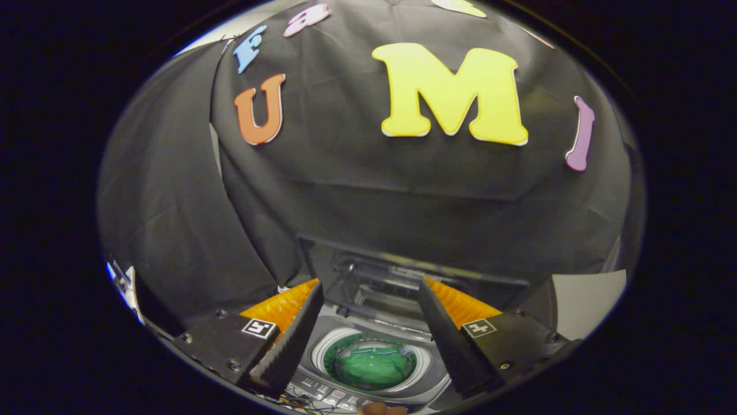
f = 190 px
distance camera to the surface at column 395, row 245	624mm
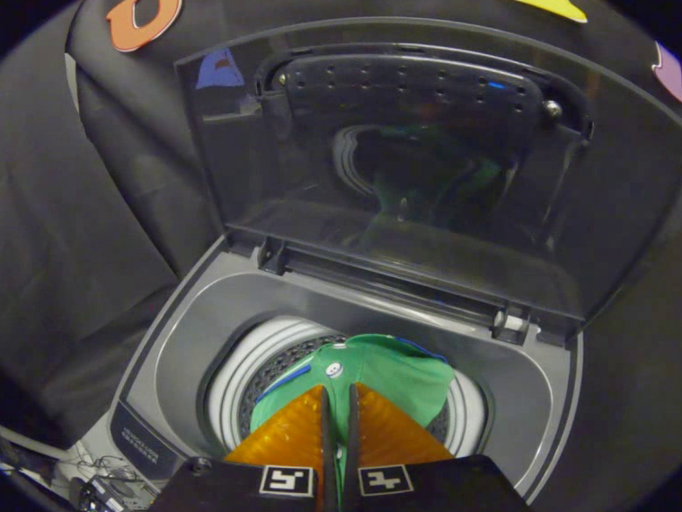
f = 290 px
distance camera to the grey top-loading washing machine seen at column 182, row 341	231mm
